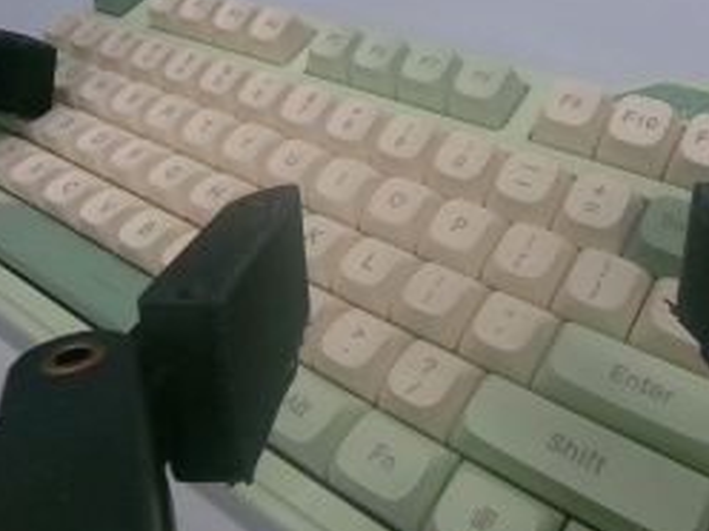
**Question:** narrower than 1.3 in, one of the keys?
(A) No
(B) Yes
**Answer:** B

